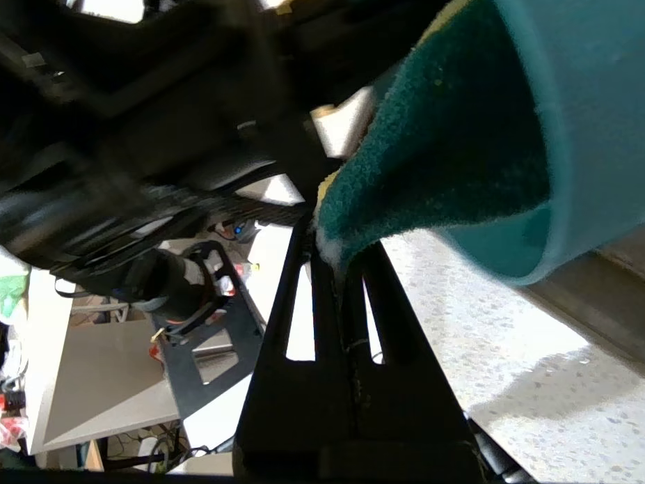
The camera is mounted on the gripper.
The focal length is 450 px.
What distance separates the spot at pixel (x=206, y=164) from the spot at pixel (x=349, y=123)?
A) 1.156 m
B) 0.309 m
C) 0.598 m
B
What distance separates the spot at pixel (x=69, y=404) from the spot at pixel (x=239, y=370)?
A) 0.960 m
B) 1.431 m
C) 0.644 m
B
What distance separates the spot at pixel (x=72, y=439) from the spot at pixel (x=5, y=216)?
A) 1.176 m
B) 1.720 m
B
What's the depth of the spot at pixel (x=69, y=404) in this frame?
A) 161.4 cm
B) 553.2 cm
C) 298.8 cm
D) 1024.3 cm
A
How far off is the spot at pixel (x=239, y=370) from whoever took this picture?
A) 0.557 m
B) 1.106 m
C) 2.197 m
A
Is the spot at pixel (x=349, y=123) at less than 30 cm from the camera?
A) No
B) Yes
A
